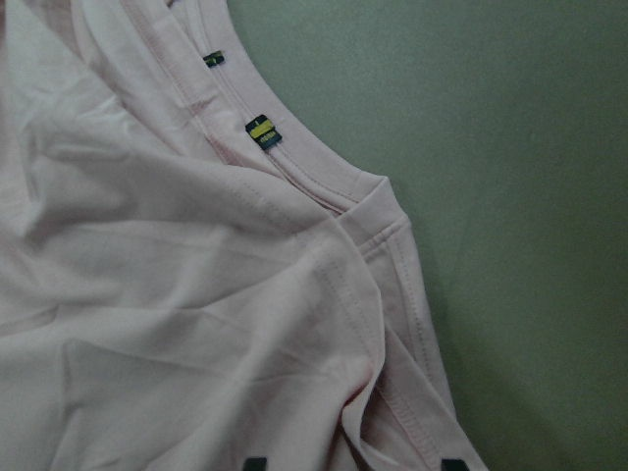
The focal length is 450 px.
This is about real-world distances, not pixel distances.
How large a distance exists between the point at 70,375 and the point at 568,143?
24.9 centimetres

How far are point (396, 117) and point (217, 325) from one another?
12.8 centimetres

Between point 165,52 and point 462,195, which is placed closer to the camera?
point 462,195

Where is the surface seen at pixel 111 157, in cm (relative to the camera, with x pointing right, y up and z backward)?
(-9.3, 3.5, -20.8)

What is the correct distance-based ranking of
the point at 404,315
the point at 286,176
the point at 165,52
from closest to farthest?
1. the point at 404,315
2. the point at 286,176
3. the point at 165,52

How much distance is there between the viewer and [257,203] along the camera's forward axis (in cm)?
21.3

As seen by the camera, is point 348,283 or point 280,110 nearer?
point 348,283

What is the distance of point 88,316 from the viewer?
8.34 inches

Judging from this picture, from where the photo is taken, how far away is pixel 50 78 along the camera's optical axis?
214 mm

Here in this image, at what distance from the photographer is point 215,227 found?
214mm

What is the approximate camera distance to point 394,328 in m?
0.196

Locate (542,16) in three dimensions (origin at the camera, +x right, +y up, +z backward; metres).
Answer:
(0.109, 0.104, -0.217)

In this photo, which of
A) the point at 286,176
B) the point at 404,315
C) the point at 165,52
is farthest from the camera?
the point at 165,52

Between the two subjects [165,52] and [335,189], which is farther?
[165,52]

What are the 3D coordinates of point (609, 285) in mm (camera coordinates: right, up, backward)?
(123, -21, -189)

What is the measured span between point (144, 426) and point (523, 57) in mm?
242

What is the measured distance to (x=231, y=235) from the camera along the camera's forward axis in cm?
21.2

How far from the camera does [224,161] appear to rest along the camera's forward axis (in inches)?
8.71

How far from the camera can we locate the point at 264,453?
0.192 meters

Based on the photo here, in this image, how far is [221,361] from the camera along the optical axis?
0.201 m

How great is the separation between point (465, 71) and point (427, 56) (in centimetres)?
2.0

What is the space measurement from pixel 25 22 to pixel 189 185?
119mm

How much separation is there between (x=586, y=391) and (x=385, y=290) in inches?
3.50
